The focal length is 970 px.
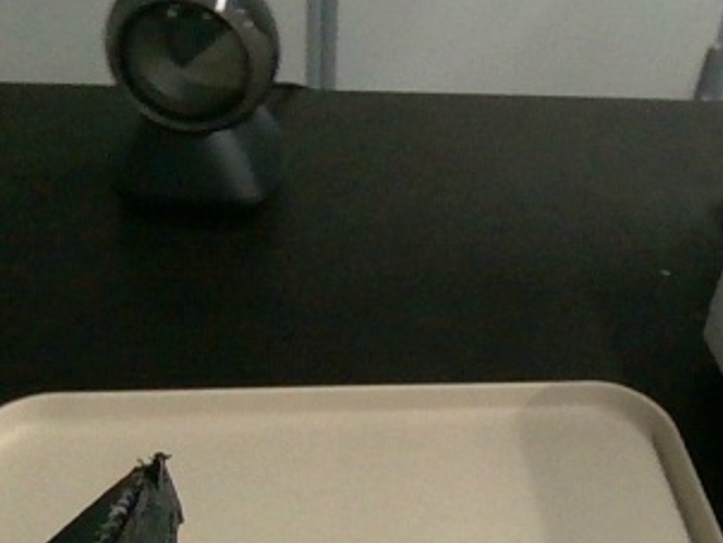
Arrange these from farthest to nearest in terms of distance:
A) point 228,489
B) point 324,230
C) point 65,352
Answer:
point 324,230
point 65,352
point 228,489

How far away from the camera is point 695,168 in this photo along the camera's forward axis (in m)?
0.634

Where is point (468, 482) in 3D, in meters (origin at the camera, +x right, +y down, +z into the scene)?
(0.046, 0.090, 0.407)

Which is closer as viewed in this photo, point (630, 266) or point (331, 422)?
point (331, 422)

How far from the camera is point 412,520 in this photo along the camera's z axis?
1.283 ft

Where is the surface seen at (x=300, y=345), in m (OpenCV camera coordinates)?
(-0.029, 0.036, 0.480)

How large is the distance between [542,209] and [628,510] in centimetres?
23.7

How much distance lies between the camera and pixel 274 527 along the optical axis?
390 millimetres

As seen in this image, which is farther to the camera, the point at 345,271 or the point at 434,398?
the point at 345,271

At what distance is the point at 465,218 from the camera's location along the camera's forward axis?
576 mm

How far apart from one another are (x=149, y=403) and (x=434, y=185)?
9.71 inches

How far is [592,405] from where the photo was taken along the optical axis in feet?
1.447

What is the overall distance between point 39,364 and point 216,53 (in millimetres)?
185

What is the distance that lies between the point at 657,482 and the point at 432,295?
162mm

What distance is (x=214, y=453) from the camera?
0.420m

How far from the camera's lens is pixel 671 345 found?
18.99 inches

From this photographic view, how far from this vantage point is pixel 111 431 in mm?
430

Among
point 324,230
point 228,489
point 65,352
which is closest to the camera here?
point 228,489

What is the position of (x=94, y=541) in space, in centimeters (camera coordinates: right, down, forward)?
(-2.3, 2.4, 8.7)

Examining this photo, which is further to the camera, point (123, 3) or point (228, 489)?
point (123, 3)

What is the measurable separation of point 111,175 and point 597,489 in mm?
348

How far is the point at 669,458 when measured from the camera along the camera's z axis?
0.411m

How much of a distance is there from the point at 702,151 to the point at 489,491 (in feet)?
1.180
